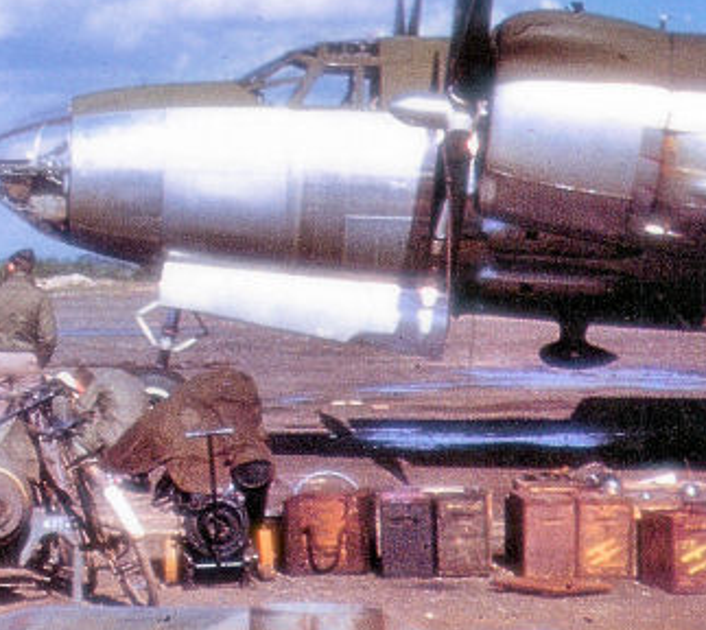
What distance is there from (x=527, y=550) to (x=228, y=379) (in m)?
2.47

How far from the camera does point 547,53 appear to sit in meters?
14.0

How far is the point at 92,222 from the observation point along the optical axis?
15969 mm

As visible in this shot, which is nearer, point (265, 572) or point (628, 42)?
point (265, 572)

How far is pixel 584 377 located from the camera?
27.8 meters

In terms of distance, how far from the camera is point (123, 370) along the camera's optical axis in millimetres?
16575

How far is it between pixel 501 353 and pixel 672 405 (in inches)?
421

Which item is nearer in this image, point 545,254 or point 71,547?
point 71,547

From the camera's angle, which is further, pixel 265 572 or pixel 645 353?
pixel 645 353

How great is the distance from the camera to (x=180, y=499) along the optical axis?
36.8 ft

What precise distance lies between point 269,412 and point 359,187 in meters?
6.18

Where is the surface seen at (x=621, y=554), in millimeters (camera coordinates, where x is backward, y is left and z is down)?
(-11572, -1935, 1720)

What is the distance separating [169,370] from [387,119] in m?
3.56

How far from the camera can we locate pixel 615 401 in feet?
76.4

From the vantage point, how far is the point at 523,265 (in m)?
16.0

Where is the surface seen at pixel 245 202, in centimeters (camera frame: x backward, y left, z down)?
(-1581, 103, -108)

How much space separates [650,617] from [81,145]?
26.7 ft

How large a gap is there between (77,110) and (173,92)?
0.95 meters

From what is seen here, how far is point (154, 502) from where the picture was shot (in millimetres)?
11742

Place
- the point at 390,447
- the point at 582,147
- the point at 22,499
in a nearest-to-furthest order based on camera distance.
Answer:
the point at 22,499
the point at 582,147
the point at 390,447

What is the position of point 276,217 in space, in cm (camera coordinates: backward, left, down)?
(-1583, 73, -93)

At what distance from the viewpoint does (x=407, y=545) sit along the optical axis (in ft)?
37.6

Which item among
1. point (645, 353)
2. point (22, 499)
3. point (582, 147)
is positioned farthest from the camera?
point (645, 353)
